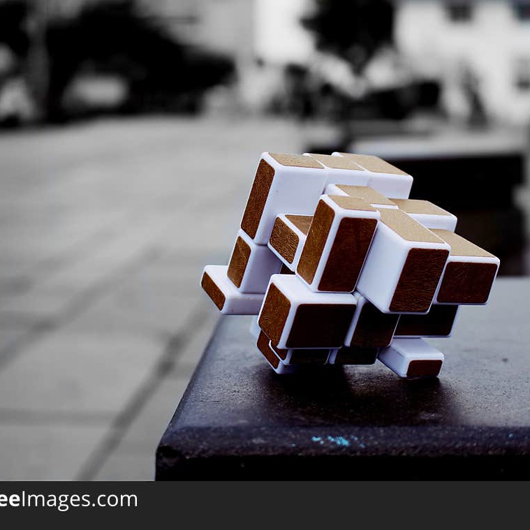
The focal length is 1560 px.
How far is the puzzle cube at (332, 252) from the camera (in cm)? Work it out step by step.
Endpoints: (205, 267), (499, 267)
Actual span: about 8.2 cm
Span in the image = 499 - 205 = 294 px
Depth = focal length * actual span / span in the image = 1560 * 8.2 / 294 = 43.5 cm
